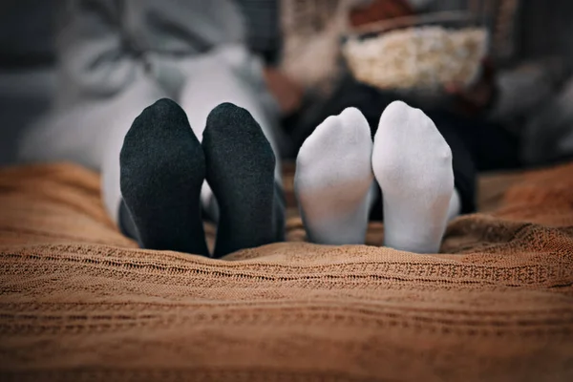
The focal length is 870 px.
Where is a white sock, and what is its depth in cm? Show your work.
Position in the image: (413, 180)
Edge pixels: (403, 103), (420, 252)
Apparent size = √((420 − 403)² + (252 − 103)²) = 150 px
Physical size ≈ 19.1 cm
Distance from the camera = focal length × physical size ÷ apparent size = 870 × 19.1 ÷ 150 = 110.8 cm
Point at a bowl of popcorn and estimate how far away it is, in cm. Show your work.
Position in the image: (418, 53)
Edge pixels: (346, 60), (487, 47)
Apparent size = √((487 − 346)² + (60 − 47)²) = 142 px
Physical size ≈ 28.4 cm
Distance from the camera = focal length × physical size ÷ apparent size = 870 × 28.4 ÷ 142 = 174.0 cm
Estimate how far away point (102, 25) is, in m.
1.886
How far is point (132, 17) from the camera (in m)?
1.929
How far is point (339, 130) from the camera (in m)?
1.106
